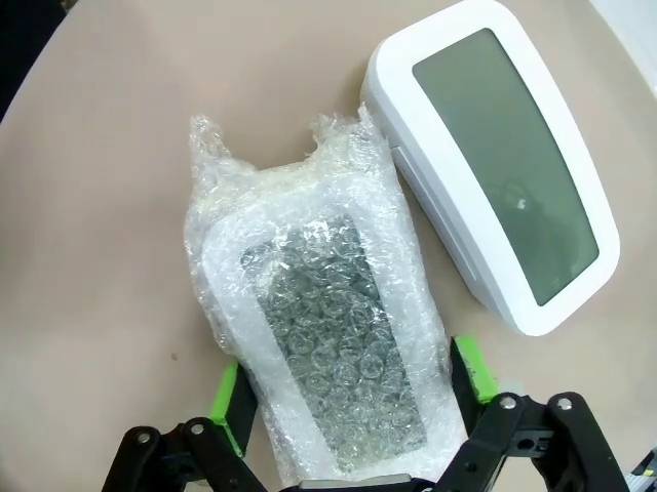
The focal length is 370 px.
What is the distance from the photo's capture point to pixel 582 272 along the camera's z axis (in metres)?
0.137

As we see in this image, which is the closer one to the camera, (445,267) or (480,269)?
(480,269)

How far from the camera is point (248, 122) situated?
0.165 metres

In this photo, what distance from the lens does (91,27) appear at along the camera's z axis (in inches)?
5.86

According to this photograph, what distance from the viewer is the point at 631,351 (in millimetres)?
203

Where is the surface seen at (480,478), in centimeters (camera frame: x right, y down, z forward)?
(3.5, 5.3, 7.0)

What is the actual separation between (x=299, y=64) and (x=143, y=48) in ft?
0.271

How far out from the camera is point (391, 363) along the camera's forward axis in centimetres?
13.5

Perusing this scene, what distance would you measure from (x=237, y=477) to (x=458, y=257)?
13.1cm

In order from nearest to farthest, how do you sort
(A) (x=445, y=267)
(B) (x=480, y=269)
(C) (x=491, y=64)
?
(C) (x=491, y=64) → (B) (x=480, y=269) → (A) (x=445, y=267)

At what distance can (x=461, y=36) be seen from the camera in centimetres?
11.7

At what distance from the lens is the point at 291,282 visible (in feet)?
0.420

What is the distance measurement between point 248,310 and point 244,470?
0.199 ft

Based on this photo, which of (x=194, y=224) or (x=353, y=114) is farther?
(x=353, y=114)

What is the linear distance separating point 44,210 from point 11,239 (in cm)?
3.7

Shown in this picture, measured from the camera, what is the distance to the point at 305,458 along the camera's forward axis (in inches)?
5.66

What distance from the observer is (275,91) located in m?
0.163

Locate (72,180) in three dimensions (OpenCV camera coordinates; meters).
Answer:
(-0.138, -0.037, 0.165)

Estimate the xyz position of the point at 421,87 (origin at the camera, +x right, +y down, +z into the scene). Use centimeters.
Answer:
(3.3, -5.8, 12.1)

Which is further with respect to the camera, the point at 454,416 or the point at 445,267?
the point at 445,267

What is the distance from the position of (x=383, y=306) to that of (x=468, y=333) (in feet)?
0.285

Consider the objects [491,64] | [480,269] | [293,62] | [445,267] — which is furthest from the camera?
[445,267]

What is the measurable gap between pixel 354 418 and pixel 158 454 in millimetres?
80
